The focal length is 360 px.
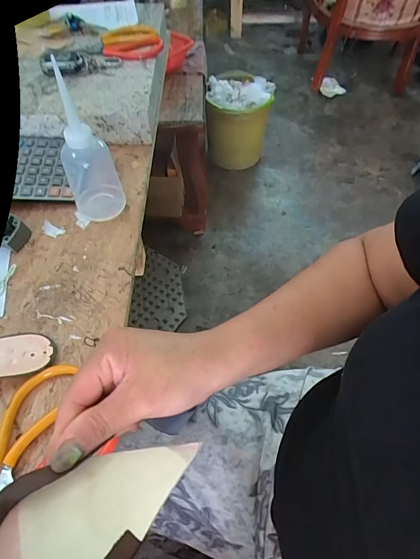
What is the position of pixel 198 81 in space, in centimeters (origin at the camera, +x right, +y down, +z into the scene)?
(-3.7, -62.9, 114.6)

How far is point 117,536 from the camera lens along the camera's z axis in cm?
20.2

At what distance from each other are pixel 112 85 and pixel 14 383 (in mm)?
474

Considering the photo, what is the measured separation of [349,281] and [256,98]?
1.37 meters

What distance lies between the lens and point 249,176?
1.59m

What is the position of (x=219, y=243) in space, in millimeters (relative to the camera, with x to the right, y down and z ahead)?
(37, -138, 1378)

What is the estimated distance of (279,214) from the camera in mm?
1447

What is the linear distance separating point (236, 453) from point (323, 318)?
22.3 cm

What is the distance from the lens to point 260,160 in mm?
1628

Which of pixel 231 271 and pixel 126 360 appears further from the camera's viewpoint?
pixel 231 271

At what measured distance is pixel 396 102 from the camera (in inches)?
73.16

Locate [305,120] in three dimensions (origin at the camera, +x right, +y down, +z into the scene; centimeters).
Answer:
(49.1, -81.8, 185.4)

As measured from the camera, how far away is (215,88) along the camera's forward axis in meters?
1.46

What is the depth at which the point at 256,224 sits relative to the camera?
141.9 centimetres

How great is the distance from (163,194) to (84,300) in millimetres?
881

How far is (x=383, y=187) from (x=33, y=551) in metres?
1.65

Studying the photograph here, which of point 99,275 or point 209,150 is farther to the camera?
point 209,150

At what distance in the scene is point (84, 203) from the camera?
0.48 meters

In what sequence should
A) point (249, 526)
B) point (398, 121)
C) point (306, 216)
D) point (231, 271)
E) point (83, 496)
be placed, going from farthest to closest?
point (398, 121)
point (306, 216)
point (231, 271)
point (249, 526)
point (83, 496)

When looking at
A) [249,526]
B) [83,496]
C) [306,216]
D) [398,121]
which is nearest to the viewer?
[83,496]

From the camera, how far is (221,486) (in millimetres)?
436

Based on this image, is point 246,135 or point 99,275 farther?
point 246,135

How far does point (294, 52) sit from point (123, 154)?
91.85 inches
